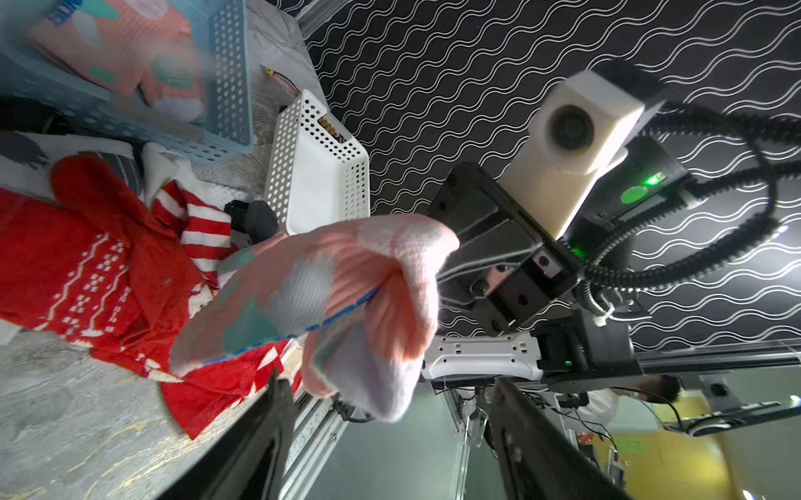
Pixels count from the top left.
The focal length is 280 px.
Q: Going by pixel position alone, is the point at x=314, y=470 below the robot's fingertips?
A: Yes
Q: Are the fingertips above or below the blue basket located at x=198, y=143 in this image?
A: Below
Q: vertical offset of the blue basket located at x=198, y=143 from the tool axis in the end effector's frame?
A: 2.8 cm up
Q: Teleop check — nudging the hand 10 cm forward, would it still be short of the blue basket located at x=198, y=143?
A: Yes
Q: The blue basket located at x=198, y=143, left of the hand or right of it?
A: left
